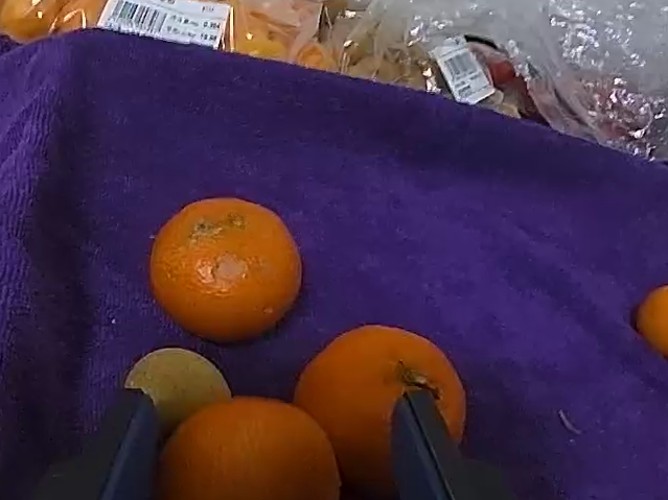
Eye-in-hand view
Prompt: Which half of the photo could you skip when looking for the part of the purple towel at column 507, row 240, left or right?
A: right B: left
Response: B

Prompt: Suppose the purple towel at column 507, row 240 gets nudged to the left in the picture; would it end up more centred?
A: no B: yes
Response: B

